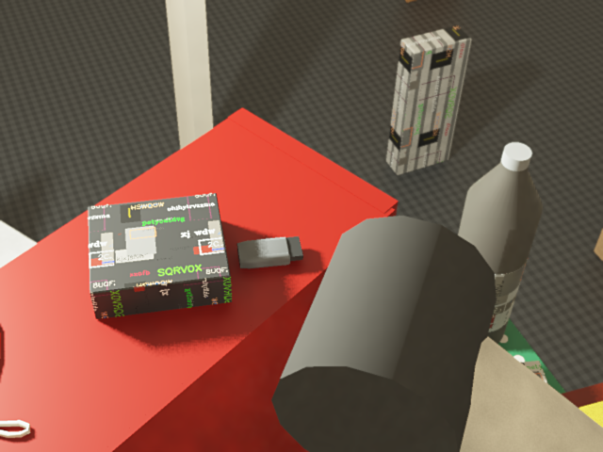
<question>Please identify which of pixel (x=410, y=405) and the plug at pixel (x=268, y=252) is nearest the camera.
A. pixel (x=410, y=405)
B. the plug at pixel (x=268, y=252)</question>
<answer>A. pixel (x=410, y=405)</answer>
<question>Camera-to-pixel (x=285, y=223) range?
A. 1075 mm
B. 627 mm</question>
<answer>B. 627 mm</answer>
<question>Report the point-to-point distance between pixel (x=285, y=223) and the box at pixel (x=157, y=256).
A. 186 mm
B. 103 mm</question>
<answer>B. 103 mm</answer>
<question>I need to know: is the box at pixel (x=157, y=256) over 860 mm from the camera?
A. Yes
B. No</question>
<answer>B. No</answer>
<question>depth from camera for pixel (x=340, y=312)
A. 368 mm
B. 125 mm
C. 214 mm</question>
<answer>A. 368 mm</answer>
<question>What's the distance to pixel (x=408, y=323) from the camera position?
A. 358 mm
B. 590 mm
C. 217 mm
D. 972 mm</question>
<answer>A. 358 mm</answer>
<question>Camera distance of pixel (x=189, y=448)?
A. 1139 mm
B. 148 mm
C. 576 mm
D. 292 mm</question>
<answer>C. 576 mm</answer>
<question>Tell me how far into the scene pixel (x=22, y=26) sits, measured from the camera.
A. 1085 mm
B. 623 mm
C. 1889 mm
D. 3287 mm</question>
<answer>D. 3287 mm</answer>
